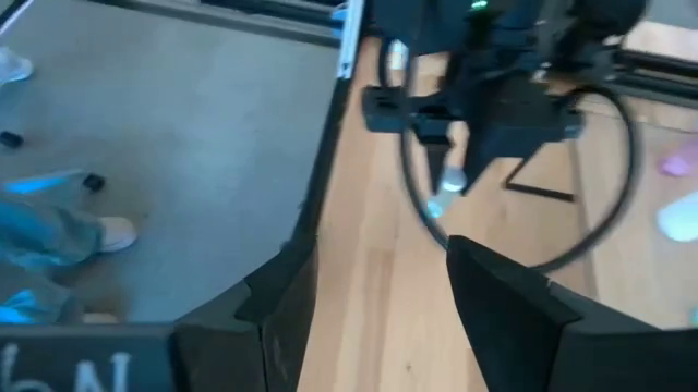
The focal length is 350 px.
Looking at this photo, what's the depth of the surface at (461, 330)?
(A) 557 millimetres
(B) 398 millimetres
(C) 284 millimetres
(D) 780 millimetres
B
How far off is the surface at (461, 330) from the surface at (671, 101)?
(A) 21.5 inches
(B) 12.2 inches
A
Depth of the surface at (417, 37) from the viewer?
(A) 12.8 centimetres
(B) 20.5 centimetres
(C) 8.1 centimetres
B
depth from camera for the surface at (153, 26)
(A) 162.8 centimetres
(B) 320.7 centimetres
A
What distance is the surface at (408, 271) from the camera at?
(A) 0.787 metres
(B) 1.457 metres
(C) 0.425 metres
C
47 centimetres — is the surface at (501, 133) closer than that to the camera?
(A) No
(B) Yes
B
